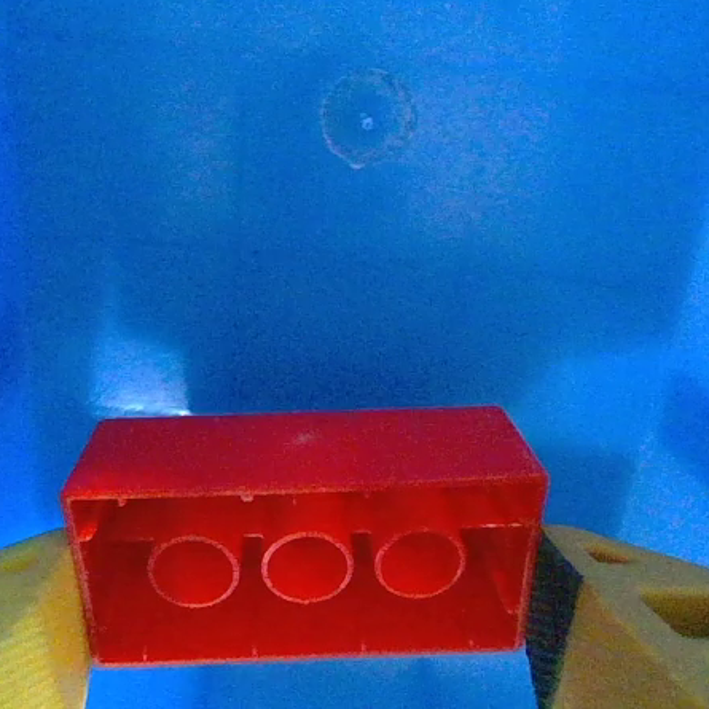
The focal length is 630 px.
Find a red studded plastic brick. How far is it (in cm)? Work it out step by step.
Position in the image: (242, 537)
Edge pixels: (72, 544), (538, 526)
Span in pixels = √((538 − 72)² + (544 − 526)²) = 466 px
Actual span ≈ 6.2 cm
Depth = focal length × actual span ÷ span in pixels = 630 × 6.2 ÷ 466 = 8.4 cm
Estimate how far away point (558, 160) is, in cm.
10.8
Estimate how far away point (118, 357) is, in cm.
12.2
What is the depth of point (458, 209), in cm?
11.1
